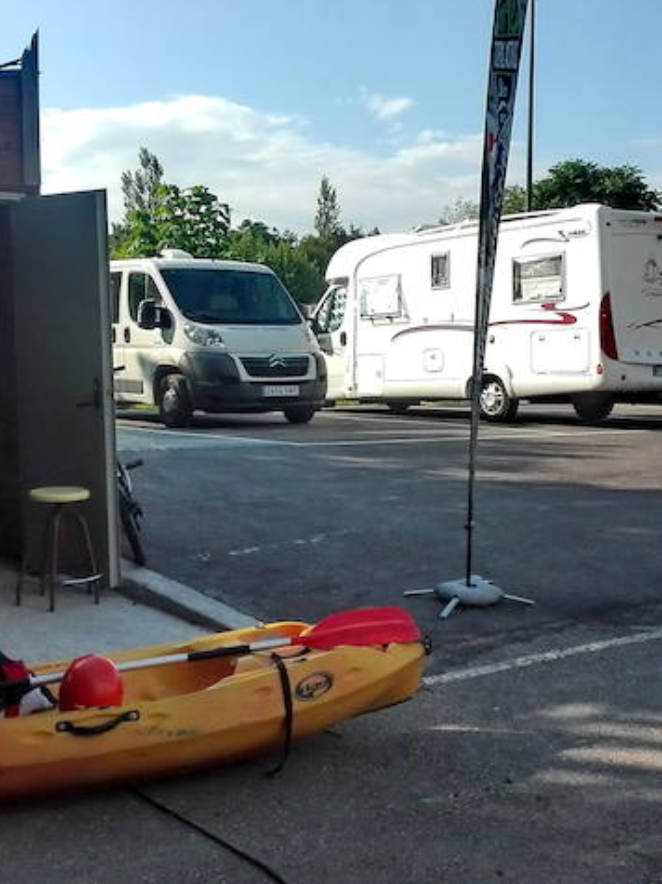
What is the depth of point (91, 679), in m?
4.102
